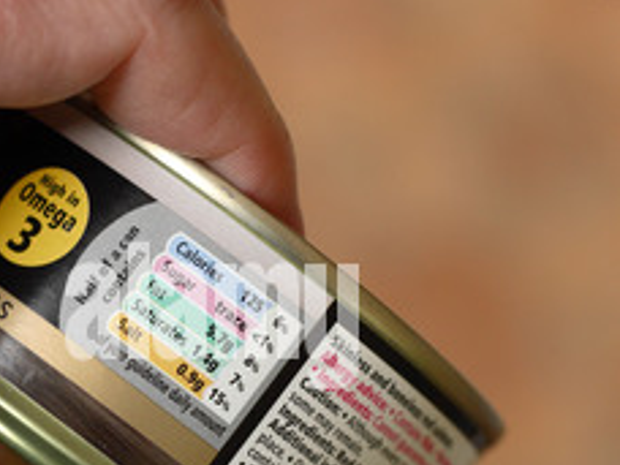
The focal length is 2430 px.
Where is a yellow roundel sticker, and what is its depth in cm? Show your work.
Pixel: (42, 218)
Edge pixels: (9, 262), (77, 178)
Size in the image = sqrt((77 - 9)^2 + (262 - 178)^2) = 108 px
Real size: about 1.5 cm
Depth = focal length * real size / size in the image = 2430 * 1.5 / 108 = 33.8 cm
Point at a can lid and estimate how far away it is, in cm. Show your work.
Pixel: (338, 281)
Edge pixels: (72, 101), (501, 422)
Size in the image = sqrt((501 - 72)^2 + (422 - 101)^2) = 536 px
Real size: about 7.4 cm
Depth = focal length * real size / size in the image = 2430 * 7.4 / 536 = 33.5 cm
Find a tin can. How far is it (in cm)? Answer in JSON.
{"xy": [169, 363], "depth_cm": 32.8}
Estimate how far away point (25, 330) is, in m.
0.330
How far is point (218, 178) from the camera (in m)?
0.331
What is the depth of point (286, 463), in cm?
33.4
